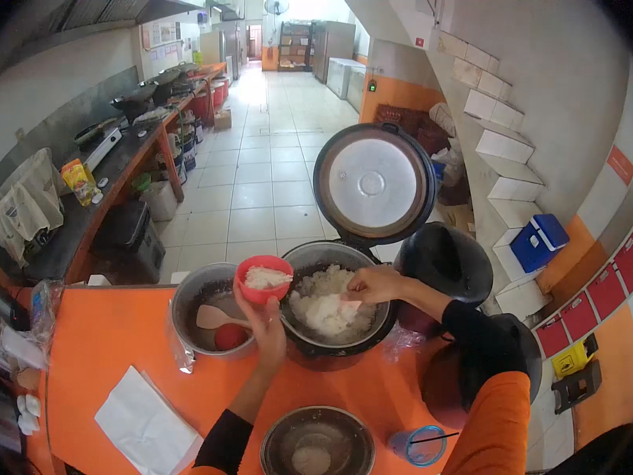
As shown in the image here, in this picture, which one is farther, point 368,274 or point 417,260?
point 417,260

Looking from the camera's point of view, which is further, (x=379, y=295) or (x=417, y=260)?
(x=417, y=260)

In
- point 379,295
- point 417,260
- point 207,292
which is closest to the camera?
point 379,295

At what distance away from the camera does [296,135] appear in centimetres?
331.5

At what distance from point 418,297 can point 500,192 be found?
5.720 ft

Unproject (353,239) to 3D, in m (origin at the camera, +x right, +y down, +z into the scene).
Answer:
(0.085, 0.005, 0.548)

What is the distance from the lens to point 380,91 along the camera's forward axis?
9.929ft

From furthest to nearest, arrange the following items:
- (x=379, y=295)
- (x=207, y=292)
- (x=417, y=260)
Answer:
(x=207, y=292) → (x=417, y=260) → (x=379, y=295)

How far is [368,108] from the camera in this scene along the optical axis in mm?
3359

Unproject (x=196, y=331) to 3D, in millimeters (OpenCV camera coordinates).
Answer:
(-311, 245, 543)

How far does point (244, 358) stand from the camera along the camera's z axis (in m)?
0.499

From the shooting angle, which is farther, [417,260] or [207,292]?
[207,292]

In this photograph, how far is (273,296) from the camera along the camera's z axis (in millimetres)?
351

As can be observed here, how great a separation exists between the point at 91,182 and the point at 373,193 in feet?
4.603

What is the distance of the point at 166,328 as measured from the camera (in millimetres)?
507

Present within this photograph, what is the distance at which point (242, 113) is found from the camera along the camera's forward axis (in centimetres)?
387.7

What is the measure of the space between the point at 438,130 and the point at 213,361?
348.0 centimetres

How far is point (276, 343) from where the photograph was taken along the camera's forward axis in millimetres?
347

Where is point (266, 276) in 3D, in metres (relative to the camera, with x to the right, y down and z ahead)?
(-0.081, 0.063, 0.381)

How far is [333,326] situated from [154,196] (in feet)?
6.761

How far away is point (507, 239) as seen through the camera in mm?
1521

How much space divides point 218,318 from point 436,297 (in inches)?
20.77

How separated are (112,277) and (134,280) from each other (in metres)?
0.220
